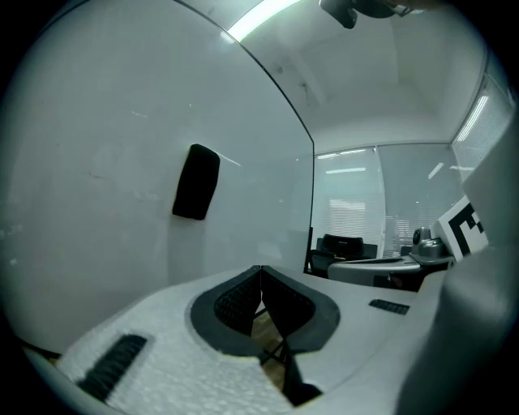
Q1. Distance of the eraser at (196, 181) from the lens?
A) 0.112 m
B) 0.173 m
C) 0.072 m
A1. B

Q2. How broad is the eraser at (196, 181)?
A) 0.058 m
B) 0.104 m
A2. A

